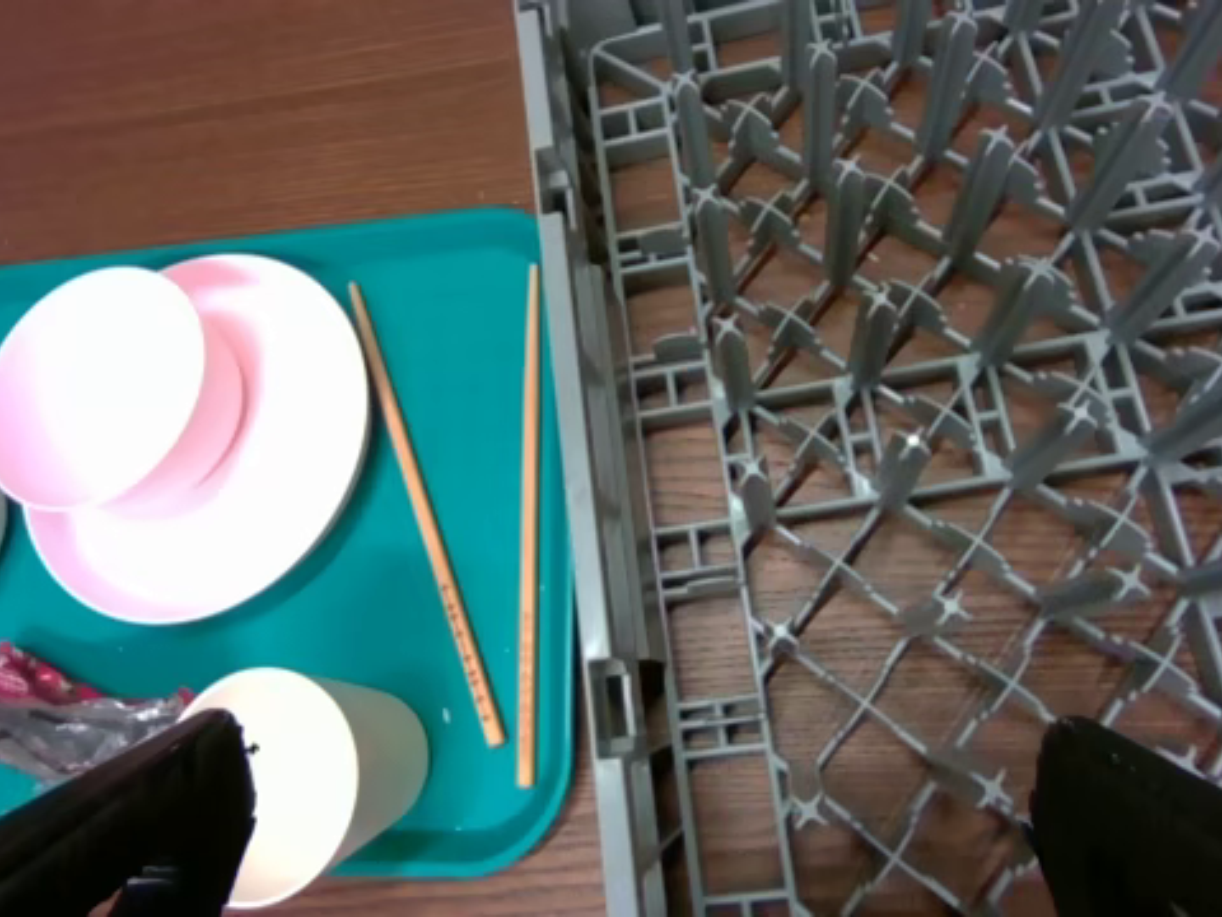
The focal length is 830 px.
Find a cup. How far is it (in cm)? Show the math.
Position in the image: (304, 750)
Endpoints: (296, 674), (338, 865)
Size in the image = √((338 − 296)² + (865 − 674)²) = 196 px
True size ≈ 6.5 cm
Distance = focal length × true size ÷ size in the image = 830 × 6.5 ÷ 196 = 27.5 cm
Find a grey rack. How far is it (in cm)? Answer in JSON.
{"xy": [978, 383], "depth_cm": 34.8}
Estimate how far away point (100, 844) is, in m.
0.069
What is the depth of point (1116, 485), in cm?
32.6
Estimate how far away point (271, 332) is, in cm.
42.0
